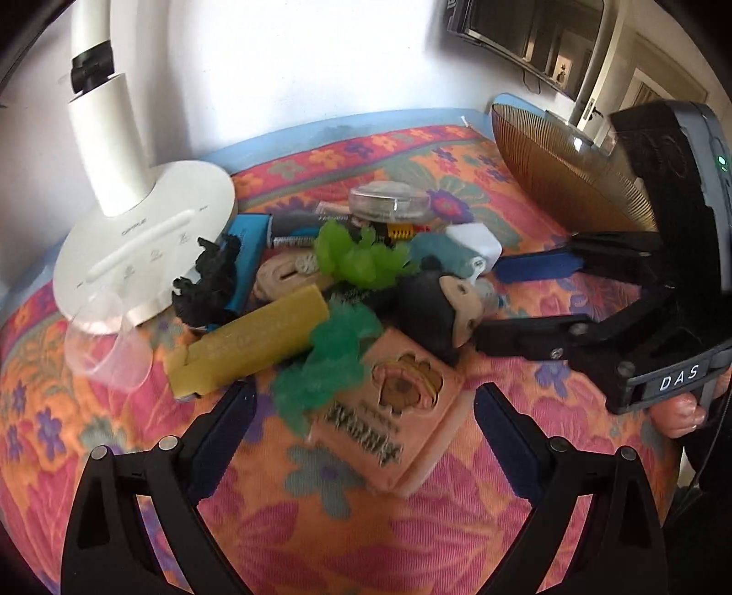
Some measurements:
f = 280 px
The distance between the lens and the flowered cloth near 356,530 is 8.3 cm.
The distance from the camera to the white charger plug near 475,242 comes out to 14.4 cm.
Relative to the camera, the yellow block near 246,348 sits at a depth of 10.1 cm.
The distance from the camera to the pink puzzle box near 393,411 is 9.5 cm.
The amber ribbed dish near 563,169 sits 15.3 cm from the camera.
